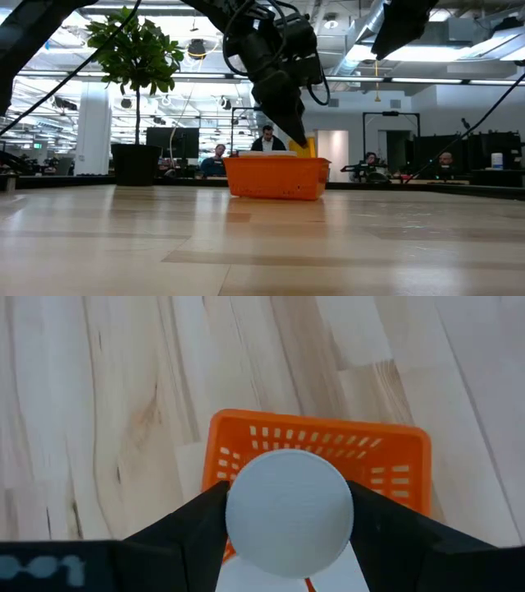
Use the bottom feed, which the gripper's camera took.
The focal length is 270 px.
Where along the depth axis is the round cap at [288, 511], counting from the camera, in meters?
Approximately 0.091 meters.
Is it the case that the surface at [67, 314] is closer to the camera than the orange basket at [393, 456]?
Nope.
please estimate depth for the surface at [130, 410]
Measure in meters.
Approximately 0.201 meters.
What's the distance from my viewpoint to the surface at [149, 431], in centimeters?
Approximately 19.8 centimeters.
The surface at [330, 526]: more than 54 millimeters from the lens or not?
Yep.
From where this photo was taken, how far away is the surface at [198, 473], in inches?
Approximately 7.6 inches.
